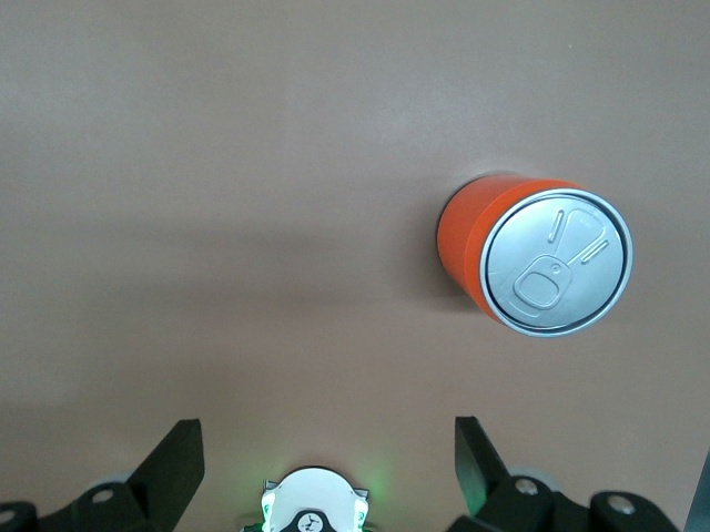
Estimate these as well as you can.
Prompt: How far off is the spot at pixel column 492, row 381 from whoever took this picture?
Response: The depth of the spot at pixel column 492, row 381 is 28.2 inches.

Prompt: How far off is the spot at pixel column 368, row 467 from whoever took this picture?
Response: The depth of the spot at pixel column 368, row 467 is 30.0 inches.

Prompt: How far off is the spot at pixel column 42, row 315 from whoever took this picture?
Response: The depth of the spot at pixel column 42, row 315 is 27.5 inches.

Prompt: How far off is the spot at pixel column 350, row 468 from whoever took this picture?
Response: The depth of the spot at pixel column 350, row 468 is 30.1 inches.

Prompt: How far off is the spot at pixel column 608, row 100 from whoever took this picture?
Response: The depth of the spot at pixel column 608, row 100 is 23.9 inches.

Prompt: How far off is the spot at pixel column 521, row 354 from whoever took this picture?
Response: The depth of the spot at pixel column 521, row 354 is 27.7 inches.

